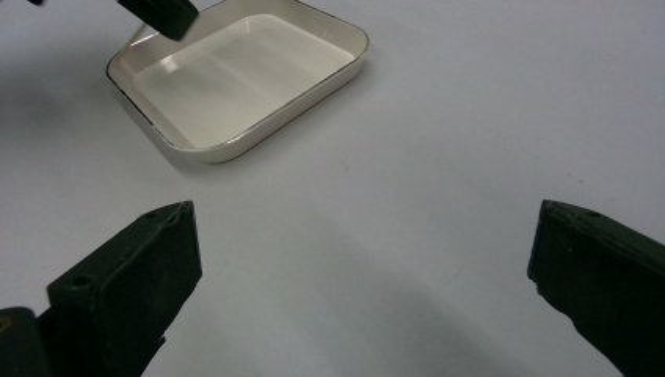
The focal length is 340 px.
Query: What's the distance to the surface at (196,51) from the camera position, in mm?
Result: 274
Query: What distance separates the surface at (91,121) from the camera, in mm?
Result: 234
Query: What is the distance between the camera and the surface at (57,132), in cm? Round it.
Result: 23
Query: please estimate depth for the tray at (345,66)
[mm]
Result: 211
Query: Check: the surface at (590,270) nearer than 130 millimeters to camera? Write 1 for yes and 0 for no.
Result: 1
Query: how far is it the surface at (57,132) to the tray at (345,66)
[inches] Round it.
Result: 8
